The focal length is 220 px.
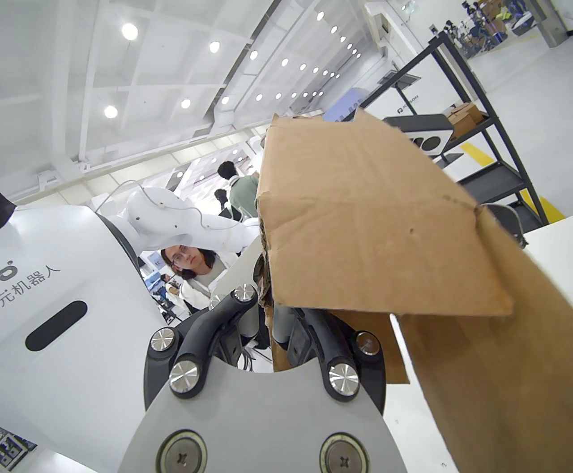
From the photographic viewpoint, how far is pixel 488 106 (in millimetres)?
756

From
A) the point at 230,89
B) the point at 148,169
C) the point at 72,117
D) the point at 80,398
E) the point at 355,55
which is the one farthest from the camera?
the point at 355,55

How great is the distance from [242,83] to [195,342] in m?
5.077

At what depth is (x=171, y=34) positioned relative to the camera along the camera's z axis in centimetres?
255.1

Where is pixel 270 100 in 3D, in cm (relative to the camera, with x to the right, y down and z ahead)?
(-4.3, -320.0, 524.5)

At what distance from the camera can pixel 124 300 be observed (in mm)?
303

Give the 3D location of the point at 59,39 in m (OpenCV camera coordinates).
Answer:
(-1.839, -1.666, 1.663)

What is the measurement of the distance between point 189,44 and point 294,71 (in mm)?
2959

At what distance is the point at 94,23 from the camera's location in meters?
1.828

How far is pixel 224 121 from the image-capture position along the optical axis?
459.4cm

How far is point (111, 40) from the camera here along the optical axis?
210.2cm

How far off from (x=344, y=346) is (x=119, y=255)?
0.360m

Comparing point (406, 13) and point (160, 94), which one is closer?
point (160, 94)

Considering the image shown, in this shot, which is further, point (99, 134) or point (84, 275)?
point (99, 134)

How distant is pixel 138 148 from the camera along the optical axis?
347.1 centimetres

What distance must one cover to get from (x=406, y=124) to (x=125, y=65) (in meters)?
3.454

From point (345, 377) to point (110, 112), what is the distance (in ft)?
12.319

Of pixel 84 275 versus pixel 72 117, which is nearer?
pixel 84 275

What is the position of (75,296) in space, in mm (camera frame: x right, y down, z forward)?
(-238, 82, 256)

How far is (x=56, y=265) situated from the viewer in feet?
0.830

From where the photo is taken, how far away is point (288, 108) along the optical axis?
5488mm

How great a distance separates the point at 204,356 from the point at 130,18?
3.349m

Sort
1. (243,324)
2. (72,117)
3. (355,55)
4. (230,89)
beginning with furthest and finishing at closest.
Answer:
1. (355,55)
2. (230,89)
3. (72,117)
4. (243,324)
